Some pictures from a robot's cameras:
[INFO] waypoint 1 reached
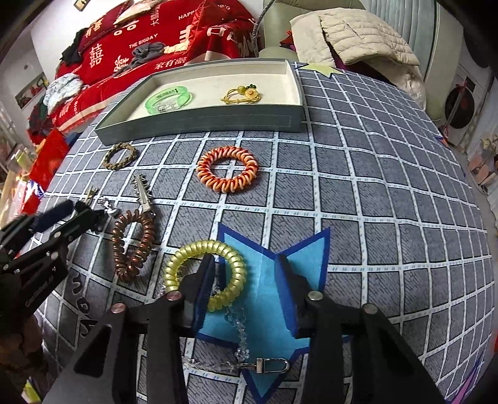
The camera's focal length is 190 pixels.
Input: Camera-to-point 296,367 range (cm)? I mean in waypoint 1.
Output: Approx. 9.0 cm
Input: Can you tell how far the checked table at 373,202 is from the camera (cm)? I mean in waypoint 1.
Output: Approx. 14.5 cm
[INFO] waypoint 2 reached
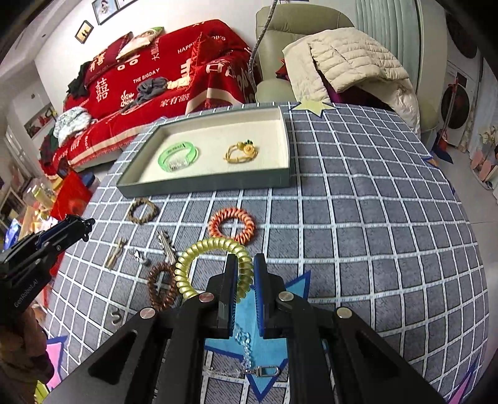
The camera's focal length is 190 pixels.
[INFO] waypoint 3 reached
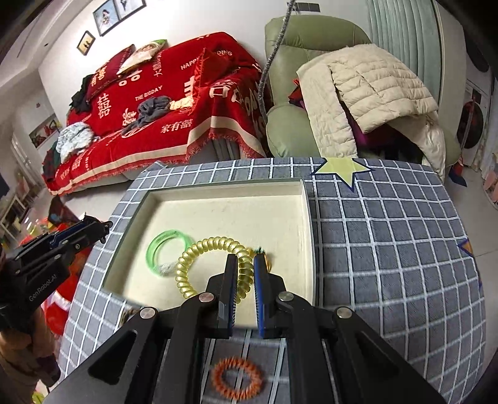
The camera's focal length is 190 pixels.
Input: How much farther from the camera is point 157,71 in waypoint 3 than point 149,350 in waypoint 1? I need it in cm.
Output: 108.5 cm
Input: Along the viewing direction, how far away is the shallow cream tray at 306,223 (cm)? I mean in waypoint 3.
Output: Approx. 24.3 cm
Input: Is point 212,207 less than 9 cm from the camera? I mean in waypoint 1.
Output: No
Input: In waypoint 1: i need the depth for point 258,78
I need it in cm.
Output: Approx. 28.7 cm
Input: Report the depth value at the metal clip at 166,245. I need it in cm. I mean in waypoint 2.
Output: Approx. 22.1 cm
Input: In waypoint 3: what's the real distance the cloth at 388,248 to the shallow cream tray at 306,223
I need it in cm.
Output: Approx. 12.9 cm
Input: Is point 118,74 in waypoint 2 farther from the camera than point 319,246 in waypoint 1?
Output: Yes
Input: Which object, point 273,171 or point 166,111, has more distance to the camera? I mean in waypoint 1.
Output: Point 166,111
